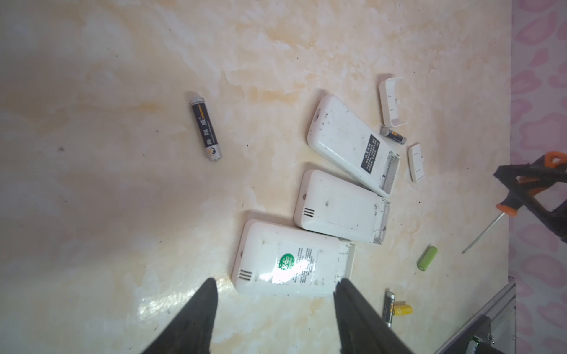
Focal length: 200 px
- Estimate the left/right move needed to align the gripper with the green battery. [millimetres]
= right: 235
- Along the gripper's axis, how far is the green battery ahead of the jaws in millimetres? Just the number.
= 154
